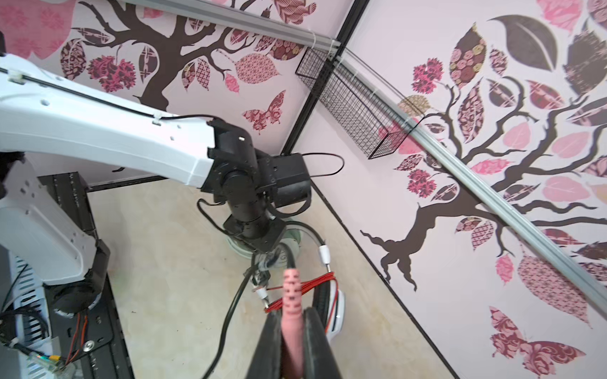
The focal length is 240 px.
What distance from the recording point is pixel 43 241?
27.6cm

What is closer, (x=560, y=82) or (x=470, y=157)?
(x=560, y=82)

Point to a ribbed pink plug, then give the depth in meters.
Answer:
[291,289], 0.085 meters

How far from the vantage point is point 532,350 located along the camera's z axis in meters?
0.657

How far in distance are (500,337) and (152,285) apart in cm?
91.9

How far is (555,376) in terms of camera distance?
637 mm

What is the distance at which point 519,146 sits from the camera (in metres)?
0.582

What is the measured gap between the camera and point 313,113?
0.979 metres

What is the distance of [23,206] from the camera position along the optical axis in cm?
24.2

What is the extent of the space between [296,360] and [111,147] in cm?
23.8

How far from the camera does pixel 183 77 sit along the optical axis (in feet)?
1.943

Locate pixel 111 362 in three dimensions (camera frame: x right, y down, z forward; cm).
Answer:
(-34.6, 29.3, 41.8)

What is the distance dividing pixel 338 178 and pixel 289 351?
0.896 m

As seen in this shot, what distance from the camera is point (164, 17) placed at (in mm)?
482

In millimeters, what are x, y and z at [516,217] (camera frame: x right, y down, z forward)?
(494, 61, 585)

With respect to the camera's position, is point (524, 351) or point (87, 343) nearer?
point (87, 343)

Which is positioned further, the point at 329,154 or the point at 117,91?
the point at 329,154

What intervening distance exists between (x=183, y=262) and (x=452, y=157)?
73.8 centimetres
